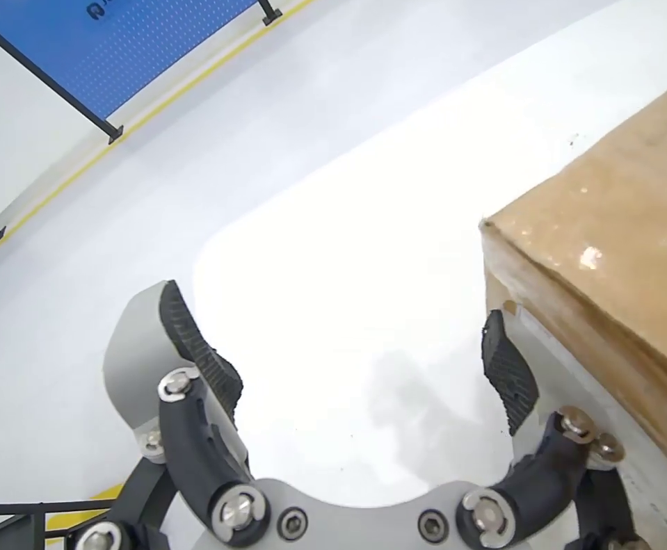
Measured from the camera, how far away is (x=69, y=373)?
1533 mm

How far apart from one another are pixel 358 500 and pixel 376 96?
155.0 centimetres

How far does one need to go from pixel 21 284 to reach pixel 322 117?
2186 millimetres

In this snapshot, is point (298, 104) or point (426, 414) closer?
point (426, 414)

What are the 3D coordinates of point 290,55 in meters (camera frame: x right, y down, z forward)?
(-0.244, -1.240, 1.936)

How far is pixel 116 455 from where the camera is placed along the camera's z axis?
47.30 inches

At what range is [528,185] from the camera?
0.859ft

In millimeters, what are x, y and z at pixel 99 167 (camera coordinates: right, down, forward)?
(-1622, -743, 2397)

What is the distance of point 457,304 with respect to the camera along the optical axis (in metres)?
0.243

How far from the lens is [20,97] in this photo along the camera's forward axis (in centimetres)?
216.4

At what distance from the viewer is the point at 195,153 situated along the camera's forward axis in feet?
6.243

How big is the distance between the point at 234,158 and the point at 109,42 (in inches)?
53.07

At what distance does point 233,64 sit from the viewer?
2.216m

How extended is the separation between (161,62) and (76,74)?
0.532 m

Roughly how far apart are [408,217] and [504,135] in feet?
0.379

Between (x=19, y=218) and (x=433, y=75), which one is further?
(x=19, y=218)

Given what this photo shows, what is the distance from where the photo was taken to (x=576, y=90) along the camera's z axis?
0.282 meters

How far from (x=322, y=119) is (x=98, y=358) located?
145.5cm

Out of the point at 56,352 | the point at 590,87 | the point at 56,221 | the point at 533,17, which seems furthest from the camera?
the point at 56,221

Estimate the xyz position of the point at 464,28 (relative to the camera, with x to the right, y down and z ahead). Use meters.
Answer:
(0.565, -1.066, 1.413)

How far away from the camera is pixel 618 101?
26.1cm

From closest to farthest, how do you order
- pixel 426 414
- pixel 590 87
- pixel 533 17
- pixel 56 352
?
pixel 426 414 < pixel 590 87 < pixel 533 17 < pixel 56 352

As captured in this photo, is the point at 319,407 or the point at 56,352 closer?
the point at 319,407
